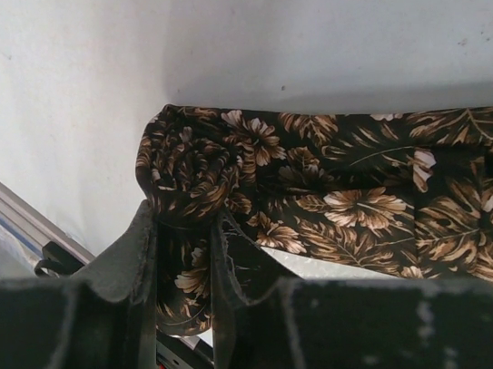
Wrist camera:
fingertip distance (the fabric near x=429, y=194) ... 3.2 inches
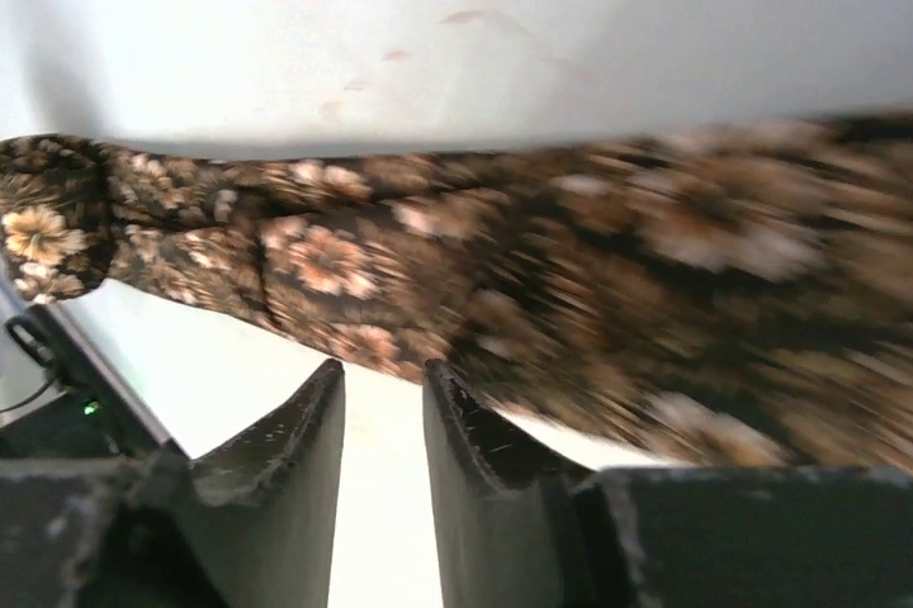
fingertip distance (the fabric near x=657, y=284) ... 2.9 inches
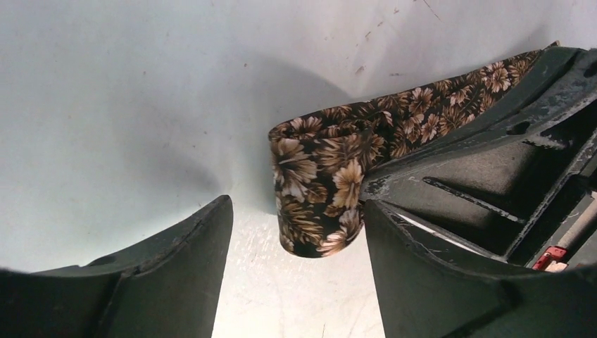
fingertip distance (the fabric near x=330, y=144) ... 1.5 inches
